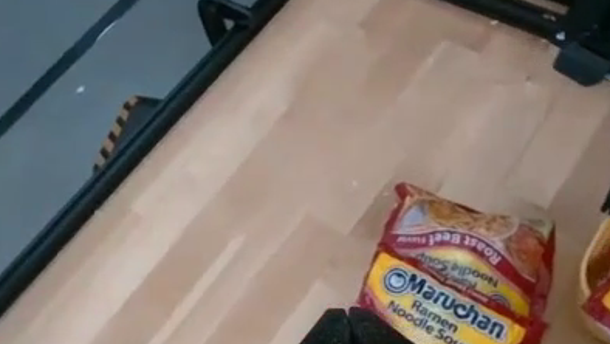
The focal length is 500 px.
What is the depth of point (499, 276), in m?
0.40
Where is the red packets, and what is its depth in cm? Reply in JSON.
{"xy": [463, 290], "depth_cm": 38.1}
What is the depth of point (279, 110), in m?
0.56
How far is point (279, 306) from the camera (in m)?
0.48
